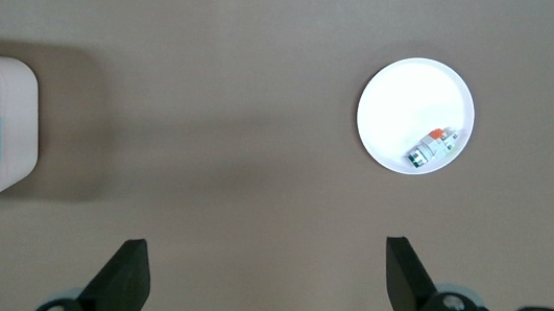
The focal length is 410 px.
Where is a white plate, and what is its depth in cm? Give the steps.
Position in the image: (415, 97)
Edges: (357, 116), (474, 116)
Apparent size = 474 - 357 = 117 px
True size ~ 18.6 cm
Depth = focal length * true size / apparent size = 410 * 18.6 / 117 = 65.2 cm
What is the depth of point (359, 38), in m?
0.635
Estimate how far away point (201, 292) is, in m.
0.675
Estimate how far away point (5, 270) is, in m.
0.669
